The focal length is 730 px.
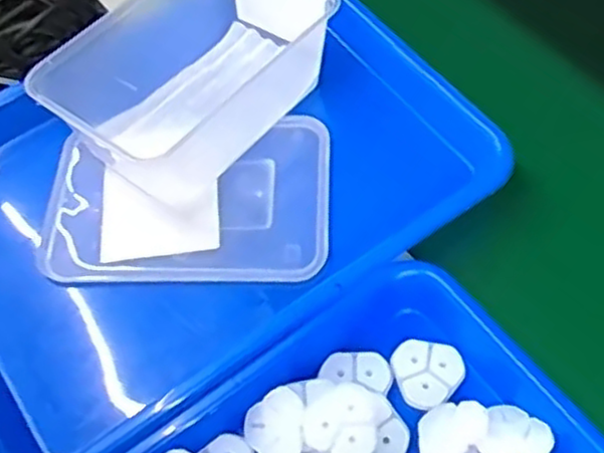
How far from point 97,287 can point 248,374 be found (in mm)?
114

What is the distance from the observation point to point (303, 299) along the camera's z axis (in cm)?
38.5

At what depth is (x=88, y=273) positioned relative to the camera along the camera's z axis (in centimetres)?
43.3

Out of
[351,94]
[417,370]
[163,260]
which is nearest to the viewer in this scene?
[417,370]

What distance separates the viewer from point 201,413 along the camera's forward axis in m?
0.366

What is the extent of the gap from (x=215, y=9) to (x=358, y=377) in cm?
27.0

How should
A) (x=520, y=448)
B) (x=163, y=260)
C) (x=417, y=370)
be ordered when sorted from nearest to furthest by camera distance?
1. (x=520, y=448)
2. (x=417, y=370)
3. (x=163, y=260)

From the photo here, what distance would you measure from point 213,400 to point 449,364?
124 millimetres

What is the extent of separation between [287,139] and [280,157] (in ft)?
0.050

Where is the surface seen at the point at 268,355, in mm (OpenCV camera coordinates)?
(-17, 66, 375)

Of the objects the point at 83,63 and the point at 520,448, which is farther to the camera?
the point at 83,63

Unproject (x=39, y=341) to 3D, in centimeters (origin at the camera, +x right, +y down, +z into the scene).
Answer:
(-14.7, 6.5, 41.8)

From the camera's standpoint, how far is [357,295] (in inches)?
15.20

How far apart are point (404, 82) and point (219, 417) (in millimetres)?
246

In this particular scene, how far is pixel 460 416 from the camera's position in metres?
0.354

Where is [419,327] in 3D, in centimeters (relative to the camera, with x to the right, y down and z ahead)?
(6.5, 5.6, 39.8)

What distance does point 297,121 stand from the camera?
473 millimetres

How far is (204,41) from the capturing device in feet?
1.663

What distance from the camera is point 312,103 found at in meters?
0.500

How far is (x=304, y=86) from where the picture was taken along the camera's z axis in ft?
1.539

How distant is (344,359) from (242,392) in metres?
0.056

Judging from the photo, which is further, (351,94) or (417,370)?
(351,94)

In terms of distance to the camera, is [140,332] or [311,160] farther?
[311,160]
